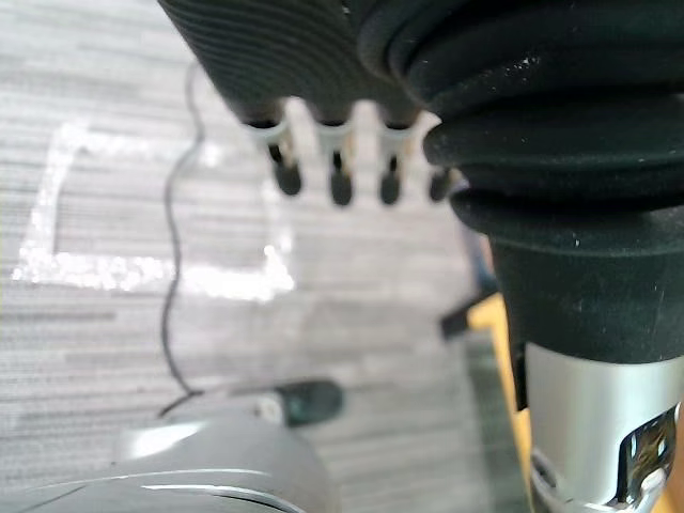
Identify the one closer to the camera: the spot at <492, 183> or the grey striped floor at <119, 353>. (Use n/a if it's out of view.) The spot at <492, 183>
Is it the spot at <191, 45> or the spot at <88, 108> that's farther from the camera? The spot at <88, 108>
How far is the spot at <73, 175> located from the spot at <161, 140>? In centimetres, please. About 15.2 cm
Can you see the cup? No
